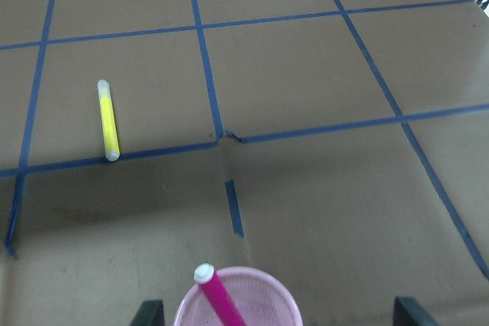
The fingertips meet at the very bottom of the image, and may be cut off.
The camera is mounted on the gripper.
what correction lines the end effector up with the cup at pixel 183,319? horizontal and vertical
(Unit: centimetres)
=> left 5.8; down 5.3
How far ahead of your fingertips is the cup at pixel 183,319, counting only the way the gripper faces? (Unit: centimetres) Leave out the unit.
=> 9.7
